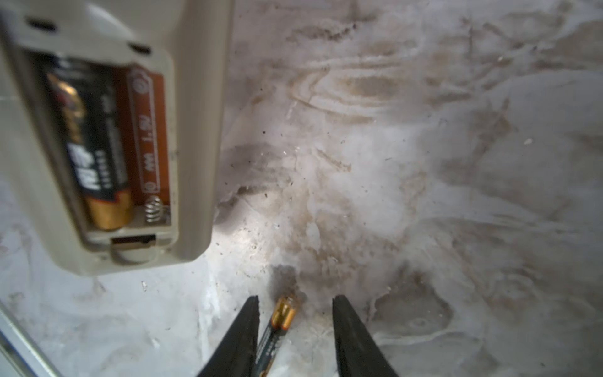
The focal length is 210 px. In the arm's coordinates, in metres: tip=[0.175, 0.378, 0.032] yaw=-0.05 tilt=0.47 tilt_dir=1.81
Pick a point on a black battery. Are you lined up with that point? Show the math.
Black battery: pixel (277, 330)
Going straight down, the gripper lands at: (298, 291)
Gap right in the image ≈ -0.010 m
Gap up in the image ≈ -0.017 m
Image right, in the arm's axes = (cos(yaw), sin(yaw)) = (cos(-0.05), sin(-0.05)) = (0.999, -0.050)
Image up, in the arm's axes = (-sin(yaw), cos(yaw)) = (0.050, 0.999)
Move = gap right · image right + gap up · image up = -0.010 · (0.999, -0.050) + (-0.017) · (0.050, 0.999) = (-0.011, -0.016) m
Goal = tip + move = (0.175, 0.378) + (-0.011, -0.016) = (0.164, 0.362) m
Length of the move = √((-0.011)² + (-0.016)²) = 0.019 m
Lined up (within 0.02 m)? 0.019 < 0.02, so yes
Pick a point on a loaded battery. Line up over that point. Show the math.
Loaded battery: pixel (91, 147)
Going straight down, the gripper lands at: (298, 291)
Gap right in the image ≈ -0.042 m
Gap up in the image ≈ 0.061 m
Image right, in the arm's axes = (cos(yaw), sin(yaw)) = (cos(-0.05), sin(-0.05)) = (0.999, -0.050)
Image up, in the arm's axes = (-sin(yaw), cos(yaw)) = (0.050, 0.999)
Move = gap right · image right + gap up · image up = -0.042 · (0.999, -0.050) + 0.061 · (0.050, 0.999) = (-0.039, 0.063) m
Goal = tip + move = (0.175, 0.378) + (-0.039, 0.063) = (0.136, 0.441) m
Length of the move = √((-0.039)² + 0.063²) = 0.074 m
Already lined up (within 0.02 m)? 0.074 ≥ 0.02, so no
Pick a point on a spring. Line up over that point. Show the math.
Spring: pixel (154, 209)
Going straight down, the gripper lands at: (298, 291)
Gap right in the image ≈ -0.041 m
Gap up in the image ≈ 0.044 m
Image right, in the arm's axes = (cos(yaw), sin(yaw)) = (cos(-0.05), sin(-0.05)) = (0.999, -0.050)
Image up, in the arm's axes = (-sin(yaw), cos(yaw)) = (0.050, 0.999)
Move = gap right · image right + gap up · image up = -0.041 · (0.999, -0.050) + 0.044 · (0.050, 0.999) = (-0.039, 0.046) m
Goal = tip + move = (0.175, 0.378) + (-0.039, 0.046) = (0.136, 0.424) m
Length of the move = √((-0.039)² + 0.046²) = 0.060 m
Already lined up (within 0.02 m)? 0.060 ≥ 0.02, so no
